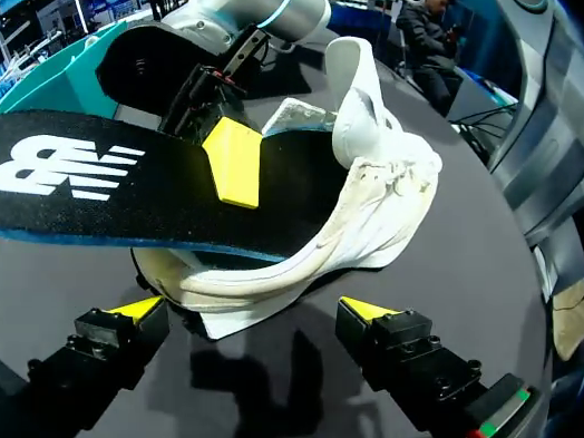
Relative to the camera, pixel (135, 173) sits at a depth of 6.6 centimetres.
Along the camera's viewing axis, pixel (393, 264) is 20.7 centimetres out.
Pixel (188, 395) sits 13.2 centimetres from the camera.
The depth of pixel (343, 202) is 11.3 centimetres.
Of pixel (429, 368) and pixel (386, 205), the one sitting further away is pixel (386, 205).
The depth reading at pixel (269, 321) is 17.3 centimetres.
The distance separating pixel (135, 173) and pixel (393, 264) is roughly 21.5 centimetres.
